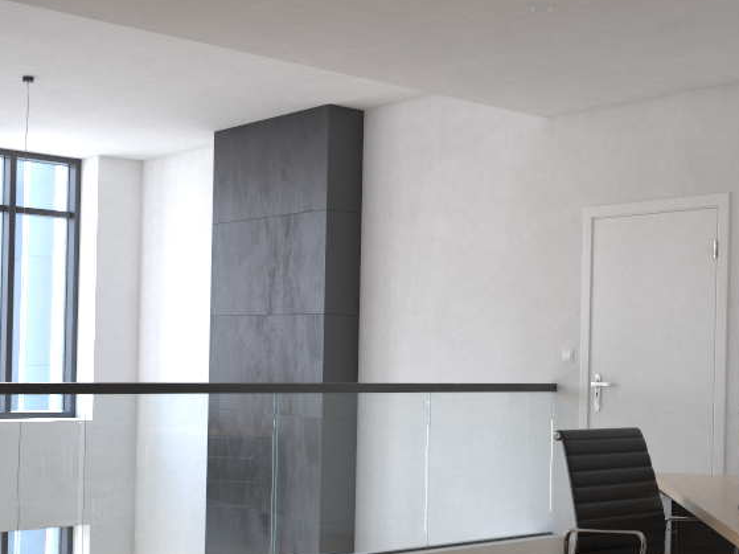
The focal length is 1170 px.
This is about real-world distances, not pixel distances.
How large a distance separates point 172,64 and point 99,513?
10.6 ft

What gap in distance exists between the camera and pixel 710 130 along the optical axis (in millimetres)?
6250

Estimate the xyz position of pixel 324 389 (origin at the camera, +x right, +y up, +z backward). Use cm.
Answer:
(-22, -56, -584)

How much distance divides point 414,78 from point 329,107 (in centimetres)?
217

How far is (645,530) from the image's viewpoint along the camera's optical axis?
426 cm

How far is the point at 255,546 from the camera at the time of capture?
5567 millimetres

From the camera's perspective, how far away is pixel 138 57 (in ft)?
23.5

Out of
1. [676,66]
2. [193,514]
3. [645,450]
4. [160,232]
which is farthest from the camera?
[160,232]

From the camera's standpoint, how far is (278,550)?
222 inches

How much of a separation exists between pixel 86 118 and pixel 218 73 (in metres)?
1.97

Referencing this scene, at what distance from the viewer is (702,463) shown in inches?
241

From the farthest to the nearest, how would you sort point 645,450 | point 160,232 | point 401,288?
point 160,232, point 401,288, point 645,450

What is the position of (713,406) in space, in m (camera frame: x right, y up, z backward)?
(1.81, -0.68, -6.11)

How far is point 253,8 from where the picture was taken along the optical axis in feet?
16.6

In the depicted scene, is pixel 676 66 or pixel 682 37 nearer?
pixel 682 37

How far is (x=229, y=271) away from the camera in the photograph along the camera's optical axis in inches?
362

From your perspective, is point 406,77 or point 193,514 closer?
point 193,514

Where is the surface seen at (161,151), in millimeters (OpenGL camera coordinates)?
(-1833, 1104, -10463)

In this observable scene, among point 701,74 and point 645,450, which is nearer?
point 645,450

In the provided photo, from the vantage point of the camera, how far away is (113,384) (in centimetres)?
510

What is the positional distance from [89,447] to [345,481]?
1442mm

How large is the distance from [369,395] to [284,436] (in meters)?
0.57

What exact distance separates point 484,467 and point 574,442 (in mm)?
2469
